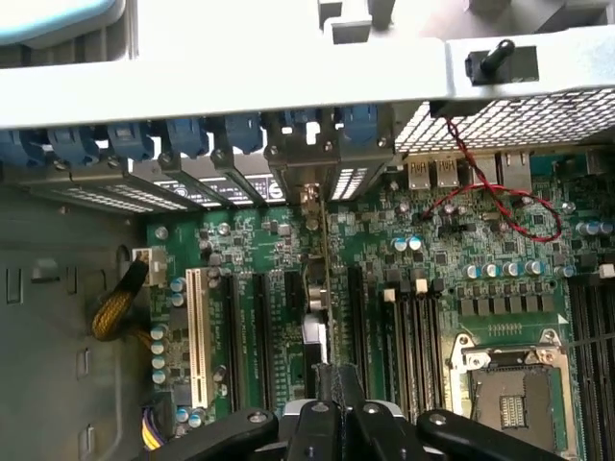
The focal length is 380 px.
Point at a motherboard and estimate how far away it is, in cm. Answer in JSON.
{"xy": [464, 316], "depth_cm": 24.5}
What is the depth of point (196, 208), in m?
0.246
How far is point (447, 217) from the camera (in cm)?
24.7
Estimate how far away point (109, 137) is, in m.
0.139
